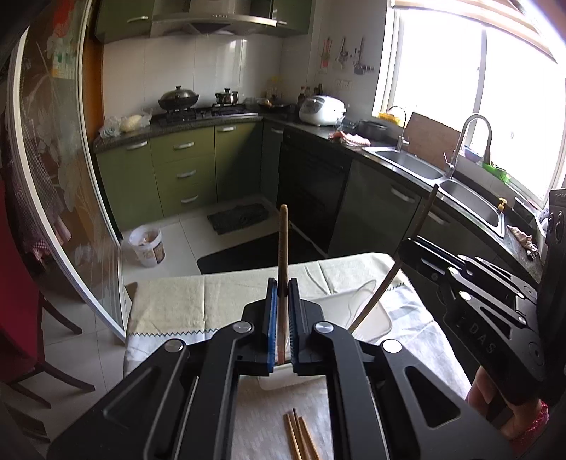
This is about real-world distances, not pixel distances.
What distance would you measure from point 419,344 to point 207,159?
1.59m

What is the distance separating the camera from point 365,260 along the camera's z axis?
487 mm

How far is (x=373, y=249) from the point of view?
104.5cm

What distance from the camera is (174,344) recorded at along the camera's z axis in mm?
63

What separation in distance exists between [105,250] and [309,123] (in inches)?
60.67

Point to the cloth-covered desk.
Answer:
(170,304)

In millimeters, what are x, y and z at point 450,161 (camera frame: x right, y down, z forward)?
(920, -382, 868)

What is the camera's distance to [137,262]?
1.27 meters

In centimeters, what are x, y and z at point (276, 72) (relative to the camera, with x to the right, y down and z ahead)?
(-4.5, -161.9, 178.4)

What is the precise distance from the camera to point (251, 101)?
5.850 ft

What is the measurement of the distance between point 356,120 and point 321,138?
1.727 feet

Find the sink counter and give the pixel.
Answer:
(471, 198)

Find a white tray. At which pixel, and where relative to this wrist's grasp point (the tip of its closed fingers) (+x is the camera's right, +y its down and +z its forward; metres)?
(375, 318), offset (0.101, 0.058, 0.074)

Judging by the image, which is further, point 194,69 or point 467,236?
point 194,69

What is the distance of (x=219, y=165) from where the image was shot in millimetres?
1551

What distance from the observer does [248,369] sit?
0.07 metres

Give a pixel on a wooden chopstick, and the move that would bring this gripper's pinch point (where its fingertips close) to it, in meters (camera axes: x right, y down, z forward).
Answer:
[283, 269], offset (0.002, -0.012, -0.002)

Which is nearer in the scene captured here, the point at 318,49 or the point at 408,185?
the point at 408,185

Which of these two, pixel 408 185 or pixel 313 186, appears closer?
pixel 408 185

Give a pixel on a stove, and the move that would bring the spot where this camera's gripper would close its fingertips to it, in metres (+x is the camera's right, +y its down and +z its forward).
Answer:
(202, 113), offset (-0.613, -0.957, 1.310)

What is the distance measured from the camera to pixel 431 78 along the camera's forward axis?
0.91 metres

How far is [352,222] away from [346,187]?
19.3 centimetres
